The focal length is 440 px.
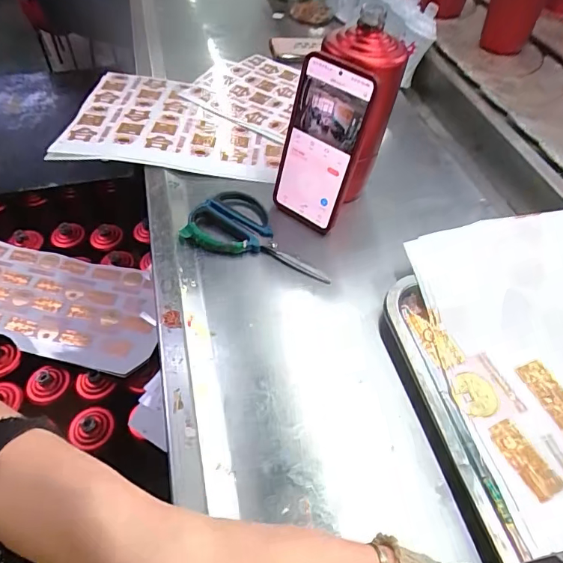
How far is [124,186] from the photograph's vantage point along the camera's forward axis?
1.112 m

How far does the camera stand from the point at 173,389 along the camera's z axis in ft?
1.183

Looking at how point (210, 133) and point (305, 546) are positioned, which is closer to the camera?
point (305, 546)

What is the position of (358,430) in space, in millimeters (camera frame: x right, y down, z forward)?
(62, 120, 357)

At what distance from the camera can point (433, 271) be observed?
442 mm

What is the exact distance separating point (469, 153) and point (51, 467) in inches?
26.37

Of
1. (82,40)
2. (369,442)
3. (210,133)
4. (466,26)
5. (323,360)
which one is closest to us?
(369,442)

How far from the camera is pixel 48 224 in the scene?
3.803 ft

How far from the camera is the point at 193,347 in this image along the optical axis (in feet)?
1.270

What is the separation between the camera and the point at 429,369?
0.388 m

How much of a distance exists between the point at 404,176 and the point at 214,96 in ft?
0.993

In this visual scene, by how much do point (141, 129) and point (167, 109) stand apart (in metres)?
0.066

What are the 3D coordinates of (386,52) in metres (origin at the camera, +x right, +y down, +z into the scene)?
(0.102, -0.223, 0.429)

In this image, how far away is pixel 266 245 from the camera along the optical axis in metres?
0.472

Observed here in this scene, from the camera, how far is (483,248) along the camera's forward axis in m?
0.463

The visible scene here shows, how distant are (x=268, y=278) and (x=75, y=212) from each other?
0.894 meters

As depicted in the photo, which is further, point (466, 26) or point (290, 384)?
point (466, 26)

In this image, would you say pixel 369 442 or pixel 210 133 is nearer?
pixel 369 442

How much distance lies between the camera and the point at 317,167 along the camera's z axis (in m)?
0.467

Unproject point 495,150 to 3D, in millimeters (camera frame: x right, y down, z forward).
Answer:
(309, -190, 640)

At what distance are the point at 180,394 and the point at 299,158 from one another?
270 mm

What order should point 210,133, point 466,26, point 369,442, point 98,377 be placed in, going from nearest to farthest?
point 369,442 → point 210,133 → point 98,377 → point 466,26

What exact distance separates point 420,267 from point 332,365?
139 mm
